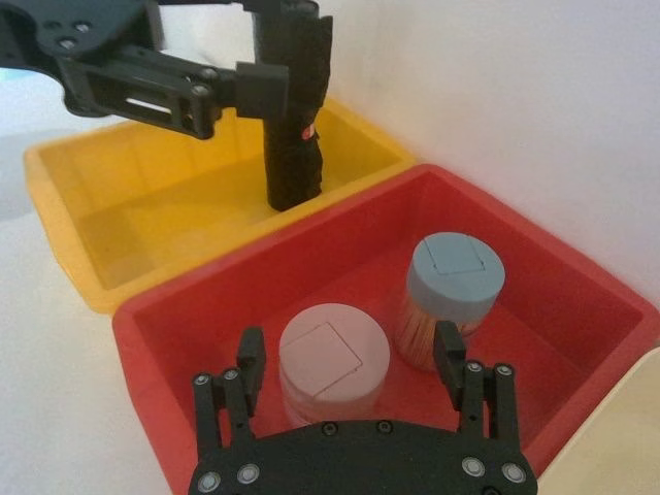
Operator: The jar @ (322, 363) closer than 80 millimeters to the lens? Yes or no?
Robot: no
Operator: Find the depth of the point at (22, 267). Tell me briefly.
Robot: Maybe 314 millimeters.
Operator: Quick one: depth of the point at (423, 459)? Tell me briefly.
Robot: 103 millimeters or so.
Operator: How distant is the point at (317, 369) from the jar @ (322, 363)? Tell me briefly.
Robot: I'd say 4 millimeters.
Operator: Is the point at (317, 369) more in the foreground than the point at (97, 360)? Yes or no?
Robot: yes
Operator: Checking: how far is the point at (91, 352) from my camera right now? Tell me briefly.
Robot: Close to 267 millimeters.
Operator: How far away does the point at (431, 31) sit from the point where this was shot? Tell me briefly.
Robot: 281 millimeters from the camera.
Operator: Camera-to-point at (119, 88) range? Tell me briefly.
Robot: Roughly 137 millimeters.
